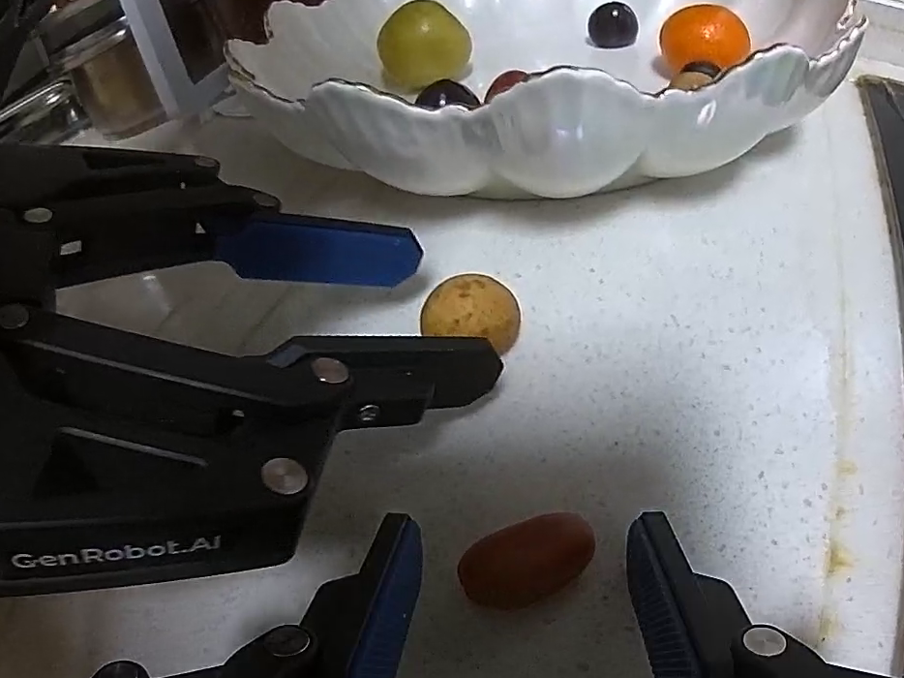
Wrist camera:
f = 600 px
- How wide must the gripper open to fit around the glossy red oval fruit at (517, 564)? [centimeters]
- 1.7 centimeters.
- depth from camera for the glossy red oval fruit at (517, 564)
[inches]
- 4.7 inches.
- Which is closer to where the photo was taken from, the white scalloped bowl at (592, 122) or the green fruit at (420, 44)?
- The white scalloped bowl.
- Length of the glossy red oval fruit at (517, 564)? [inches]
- 1.2 inches.
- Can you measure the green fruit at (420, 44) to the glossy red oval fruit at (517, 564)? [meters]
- 0.249 meters.
